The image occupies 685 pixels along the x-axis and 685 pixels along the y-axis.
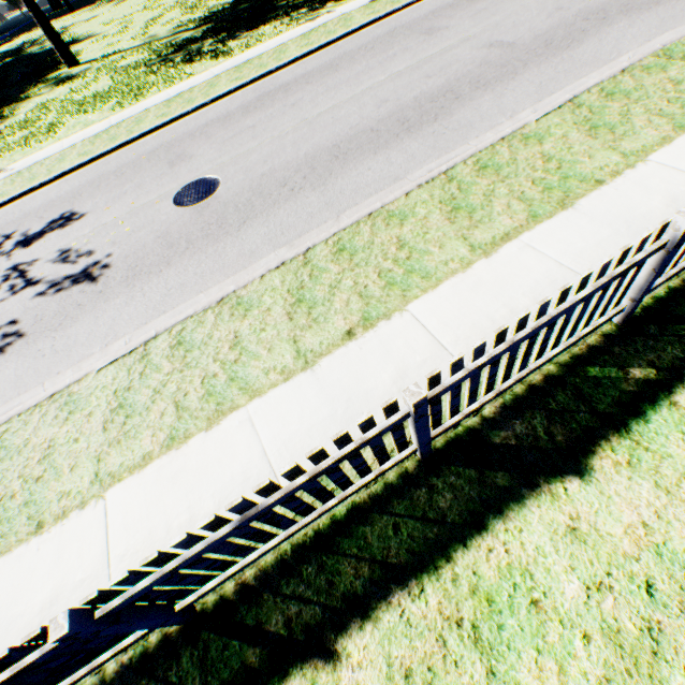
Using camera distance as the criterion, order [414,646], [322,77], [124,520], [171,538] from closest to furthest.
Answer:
[414,646], [171,538], [124,520], [322,77]

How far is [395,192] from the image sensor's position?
5.65 meters

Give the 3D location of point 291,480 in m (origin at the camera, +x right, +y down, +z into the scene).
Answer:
(-0.34, 0.93, 2.32)

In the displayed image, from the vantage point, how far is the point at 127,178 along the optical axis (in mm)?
8986

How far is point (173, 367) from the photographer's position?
4597mm

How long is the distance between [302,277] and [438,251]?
194cm

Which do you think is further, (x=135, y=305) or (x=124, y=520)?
(x=135, y=305)

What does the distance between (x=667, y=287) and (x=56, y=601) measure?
272 inches

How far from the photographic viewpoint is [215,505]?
341 cm

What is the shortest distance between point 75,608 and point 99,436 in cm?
261

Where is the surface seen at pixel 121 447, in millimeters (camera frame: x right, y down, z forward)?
(-2609, 1240, 4062)

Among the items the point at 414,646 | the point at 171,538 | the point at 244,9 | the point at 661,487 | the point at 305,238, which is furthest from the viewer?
the point at 244,9

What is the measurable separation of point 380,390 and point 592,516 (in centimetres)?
204

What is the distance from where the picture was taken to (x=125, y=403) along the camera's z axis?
444cm

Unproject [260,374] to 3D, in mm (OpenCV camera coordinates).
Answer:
(-1001, 388, 4187)

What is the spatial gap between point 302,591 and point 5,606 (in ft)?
9.82

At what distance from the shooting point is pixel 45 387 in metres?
5.16

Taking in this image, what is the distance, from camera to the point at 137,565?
10.7 feet

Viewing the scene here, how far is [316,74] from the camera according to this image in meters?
10.1

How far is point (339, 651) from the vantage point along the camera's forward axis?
8.63 ft

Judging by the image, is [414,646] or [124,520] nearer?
[414,646]

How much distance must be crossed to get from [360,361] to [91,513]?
10.9ft

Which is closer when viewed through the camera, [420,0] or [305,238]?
[305,238]
